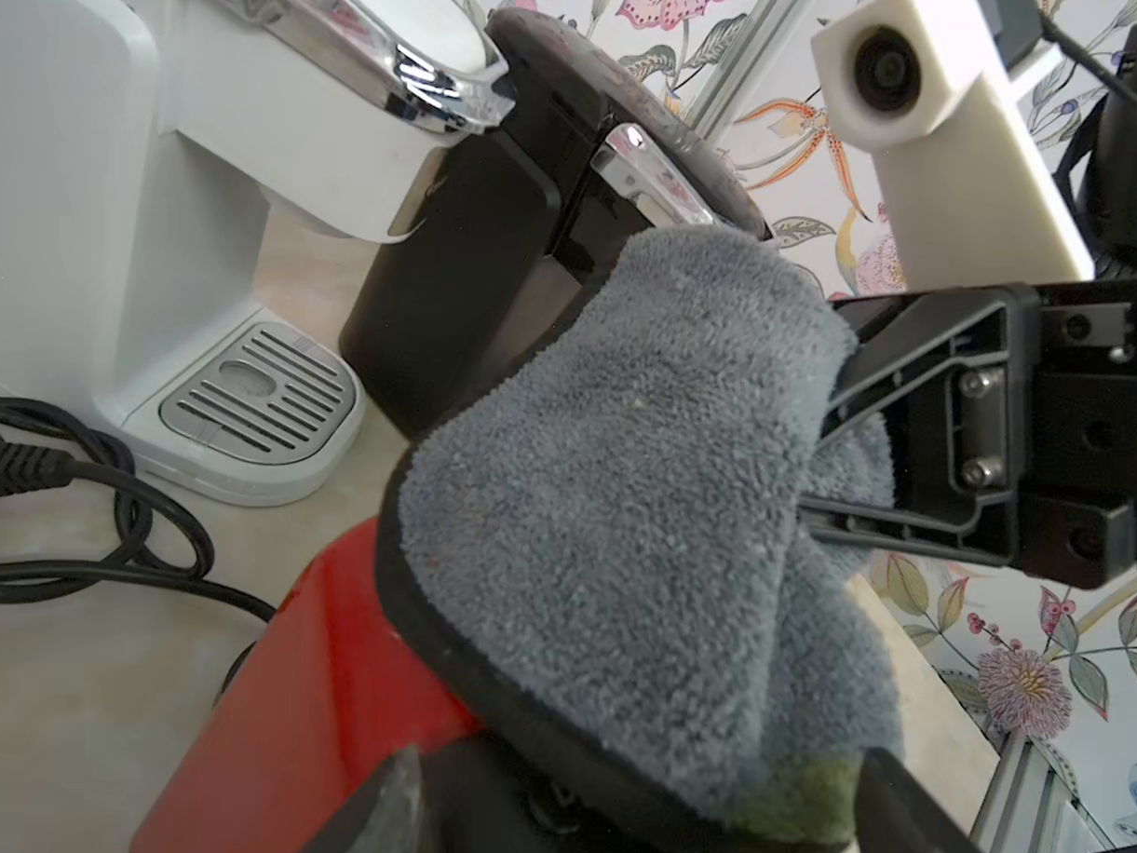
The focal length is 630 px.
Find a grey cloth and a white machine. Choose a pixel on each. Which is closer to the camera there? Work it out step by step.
Grey cloth: pixel (609, 549), depth ≈ 10.4 cm
White machine: pixel (156, 60), depth ≈ 21.3 cm
Compare the depths: 10.4 < 21.3
Closer to the camera: grey cloth
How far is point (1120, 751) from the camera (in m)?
0.603
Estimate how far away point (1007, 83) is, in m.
0.145
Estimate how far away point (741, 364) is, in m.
0.122
